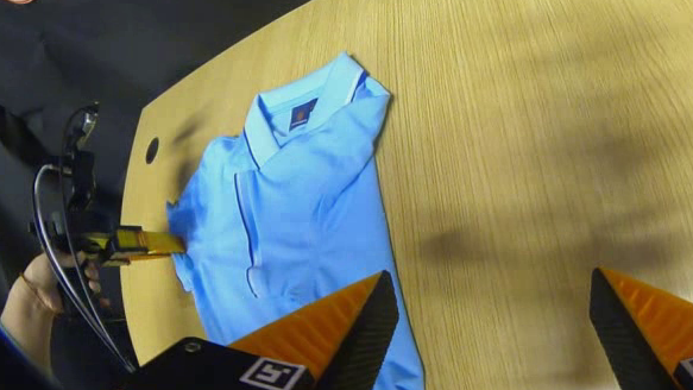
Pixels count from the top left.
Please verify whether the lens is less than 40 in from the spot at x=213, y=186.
yes

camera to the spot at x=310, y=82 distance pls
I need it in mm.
~406 mm

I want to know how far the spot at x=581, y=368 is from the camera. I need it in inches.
~7.2 in

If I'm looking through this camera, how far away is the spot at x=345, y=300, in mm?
~139 mm

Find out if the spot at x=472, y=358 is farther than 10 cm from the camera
yes

